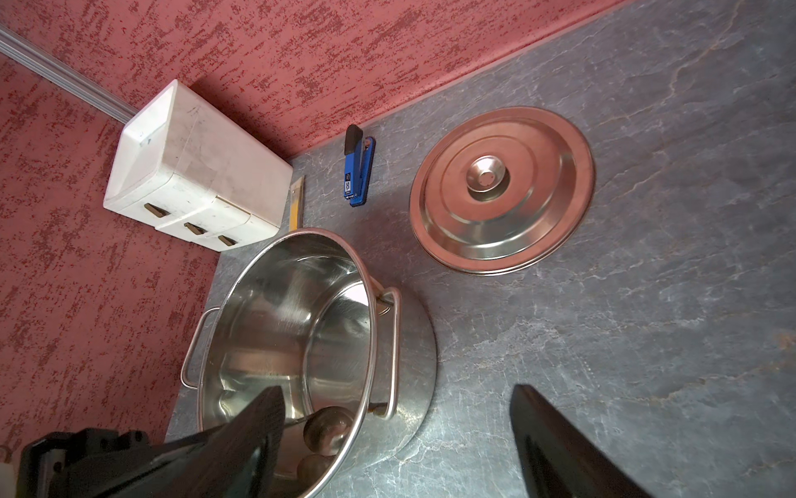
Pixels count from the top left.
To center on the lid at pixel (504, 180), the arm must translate right.
